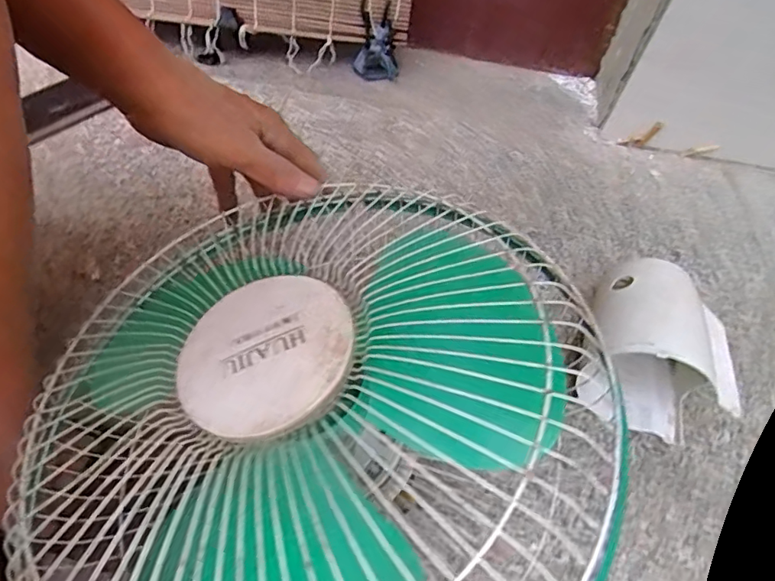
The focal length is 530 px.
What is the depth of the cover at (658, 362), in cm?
45.7
